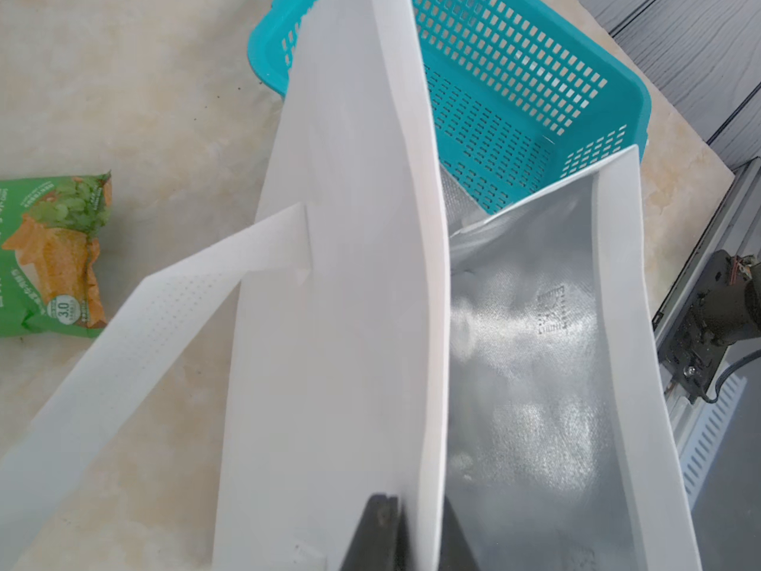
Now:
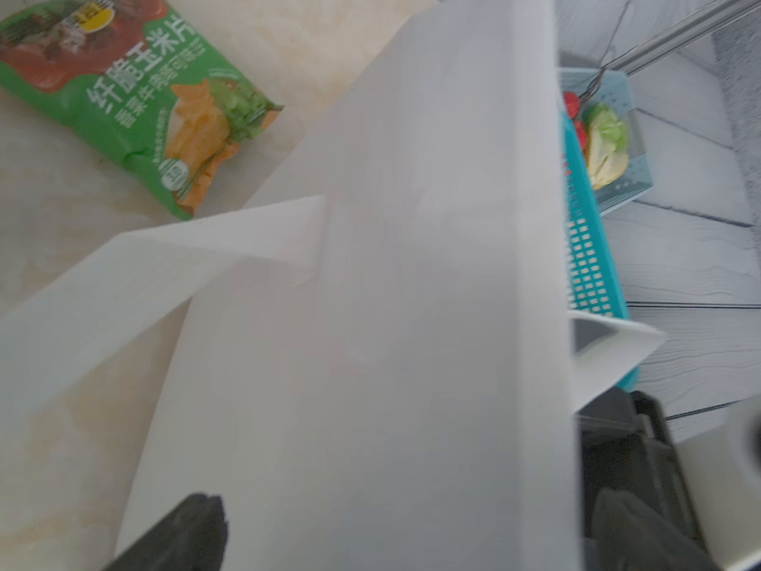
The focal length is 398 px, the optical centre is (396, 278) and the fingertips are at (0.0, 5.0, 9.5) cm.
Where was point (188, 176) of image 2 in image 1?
[78, 300]
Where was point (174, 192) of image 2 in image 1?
[77, 322]
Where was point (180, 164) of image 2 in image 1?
[61, 298]
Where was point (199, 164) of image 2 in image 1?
[79, 283]
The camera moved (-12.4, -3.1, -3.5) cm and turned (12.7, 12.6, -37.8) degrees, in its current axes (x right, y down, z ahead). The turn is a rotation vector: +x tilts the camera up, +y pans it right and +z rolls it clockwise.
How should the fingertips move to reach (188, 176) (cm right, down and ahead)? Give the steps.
Same point in image 1: (78, 300)
Lens distortion: small
Without the rotation = (78, 300) rotated by (-12.7, -12.6, 37.8) degrees = (-42, 123)
Parallax in x = -42 - 188 = -230 px
Pixels from centre = -42 - 396 = -438 px
Depth = (focal length * move right - pixels from centre * move ahead) / parallax = (398 * (-12.4) - (-438) * (-3.5)) / (-230) = (-4935.2 - 1533) / (-230) = -6468.2 / (-230) = 28.1 cm
Right of the camera ≈ -14.8 cm
Down from the camera ≈ -6.8 cm
From the fingertips = (right, down, depth) - fingertips = (-14.8, -6.8, 28.1) - (0.0, 5.0, 9.5) = (-14.8, -11.8, 18.6) cm
If I closed now, would that point be between the fingertips? no
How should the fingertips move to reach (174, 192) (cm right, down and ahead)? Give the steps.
Same point in image 1: (77, 322)
Lens distortion: small
Without the rotation = (77, 322) rotated by (-12.7, -12.6, 37.8) degrees = (-67, 140)
Parallax in x = -67 - 174 = -241 px
Pixels from centre = -67 - 396 = -463 px
Depth = (focal length * move right - pixels from centre * move ahead) / parallax = (398 * (-12.4) - (-463) * (-3.5)) / (-241) = (-4935.2 - 1620.5) / (-241) = -6555.7 / (-241) = 27.2 cm
Right of the camera ≈ -15.3 cm
Down from the camera ≈ -5.5 cm
From the fingertips = (right, down, depth) - fingertips = (-15.3, -5.5, 27.2) - (0.0, 5.0, 9.5) = (-15.3, -10.5, 17.7) cm
If I closed now, would that point be between the fingertips? no
